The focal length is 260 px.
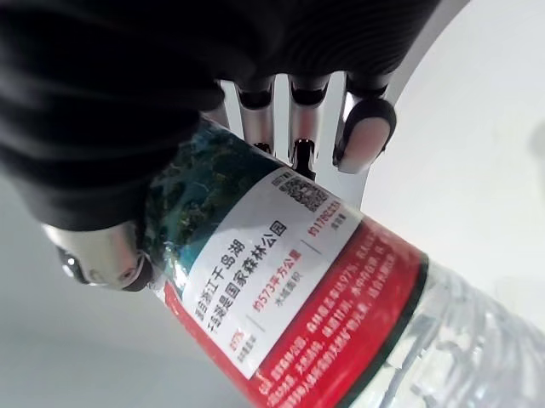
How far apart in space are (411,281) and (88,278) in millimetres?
92

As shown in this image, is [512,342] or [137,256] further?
[137,256]

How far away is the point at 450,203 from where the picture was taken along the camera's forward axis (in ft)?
0.975

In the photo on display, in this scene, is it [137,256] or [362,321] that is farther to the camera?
[137,256]

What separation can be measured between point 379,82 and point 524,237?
0.707ft

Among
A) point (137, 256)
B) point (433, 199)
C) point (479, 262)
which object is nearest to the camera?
point (137, 256)

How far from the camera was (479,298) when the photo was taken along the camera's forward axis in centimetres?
6.5

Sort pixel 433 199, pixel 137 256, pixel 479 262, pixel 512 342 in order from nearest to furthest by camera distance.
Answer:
1. pixel 512 342
2. pixel 137 256
3. pixel 479 262
4. pixel 433 199

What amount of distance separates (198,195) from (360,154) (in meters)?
0.081

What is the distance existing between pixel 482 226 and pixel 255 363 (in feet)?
0.922

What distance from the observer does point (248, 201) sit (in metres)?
0.072

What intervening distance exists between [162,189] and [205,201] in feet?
0.049

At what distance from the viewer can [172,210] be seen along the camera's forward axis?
0.076m

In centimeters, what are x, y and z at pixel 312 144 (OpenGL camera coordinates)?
(2.7, 4.0, -14.7)

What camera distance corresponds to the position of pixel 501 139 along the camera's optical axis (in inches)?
9.46

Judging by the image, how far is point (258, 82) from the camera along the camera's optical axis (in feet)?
0.397

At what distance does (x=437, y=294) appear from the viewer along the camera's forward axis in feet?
0.208

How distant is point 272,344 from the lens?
0.202 ft

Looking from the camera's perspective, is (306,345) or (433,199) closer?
(306,345)

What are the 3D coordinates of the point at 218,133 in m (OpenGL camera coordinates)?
(-0.016, 0.027, -0.087)

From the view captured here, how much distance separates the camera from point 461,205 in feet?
0.917

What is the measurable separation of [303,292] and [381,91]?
8.4cm

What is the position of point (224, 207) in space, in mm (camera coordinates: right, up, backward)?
(-12, 2, -72)
